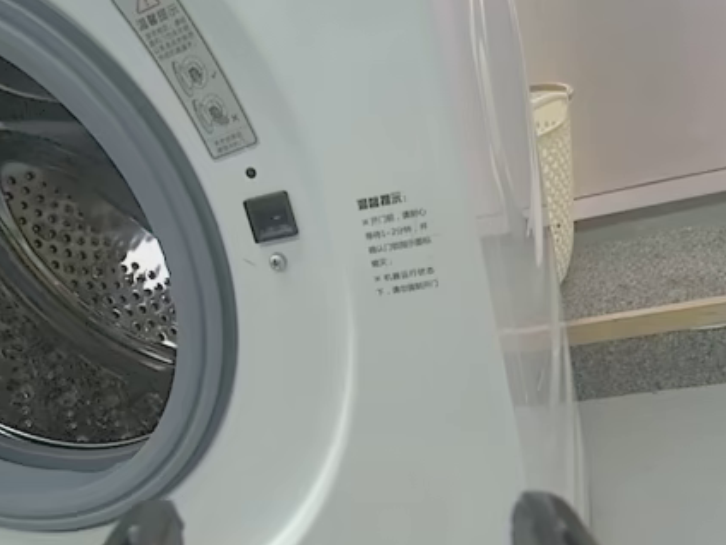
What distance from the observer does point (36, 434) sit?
1.980 feet

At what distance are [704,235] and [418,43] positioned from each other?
98.0 centimetres

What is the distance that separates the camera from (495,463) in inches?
17.15

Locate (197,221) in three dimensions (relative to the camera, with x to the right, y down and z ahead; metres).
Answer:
(-0.084, -0.024, 0.433)

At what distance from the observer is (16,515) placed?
0.55m

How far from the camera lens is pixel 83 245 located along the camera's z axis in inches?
34.88

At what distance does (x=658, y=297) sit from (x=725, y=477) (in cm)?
25.7

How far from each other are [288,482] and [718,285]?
77.5 centimetres

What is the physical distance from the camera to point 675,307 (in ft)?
3.46

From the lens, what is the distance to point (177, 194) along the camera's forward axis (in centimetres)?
43.0

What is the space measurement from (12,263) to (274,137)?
22.76 inches

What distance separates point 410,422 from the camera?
436 mm

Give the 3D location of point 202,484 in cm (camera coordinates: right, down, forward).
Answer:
(-10.0, 13.1, 50.7)

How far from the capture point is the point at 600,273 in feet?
3.92

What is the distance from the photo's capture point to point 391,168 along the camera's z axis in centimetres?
38.9

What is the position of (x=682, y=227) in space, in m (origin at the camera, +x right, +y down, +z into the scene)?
(0.466, -0.063, 1.275)

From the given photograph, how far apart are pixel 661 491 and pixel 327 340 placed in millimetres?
634

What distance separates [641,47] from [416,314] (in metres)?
1.05
